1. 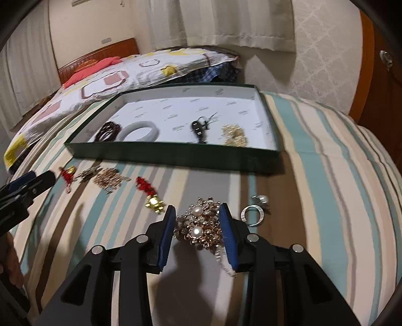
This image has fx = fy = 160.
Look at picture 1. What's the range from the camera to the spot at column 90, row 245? I'd say 11.6 cm.
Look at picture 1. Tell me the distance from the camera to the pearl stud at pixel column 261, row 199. About 12.4 cm.
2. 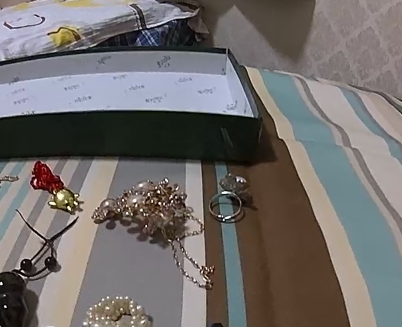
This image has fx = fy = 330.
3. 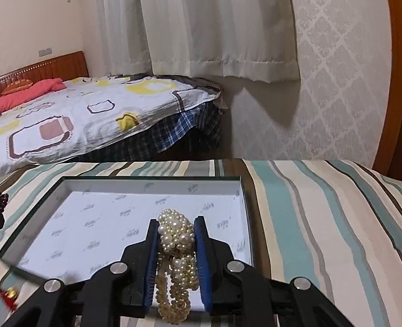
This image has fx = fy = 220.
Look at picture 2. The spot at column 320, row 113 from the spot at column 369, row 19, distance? I get 57.0 cm.
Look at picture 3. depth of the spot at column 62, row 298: 5.3 cm or so.
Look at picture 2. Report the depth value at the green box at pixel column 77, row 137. About 21.7 cm.
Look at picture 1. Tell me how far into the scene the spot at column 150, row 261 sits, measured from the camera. I'd estimate 6.3 cm.
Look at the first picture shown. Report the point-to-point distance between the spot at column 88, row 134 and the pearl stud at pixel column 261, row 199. It's about 31.9 cm.
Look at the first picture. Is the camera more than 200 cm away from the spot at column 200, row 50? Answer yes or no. no
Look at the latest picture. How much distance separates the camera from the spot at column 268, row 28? Roughly 59.9 cm from the viewpoint.
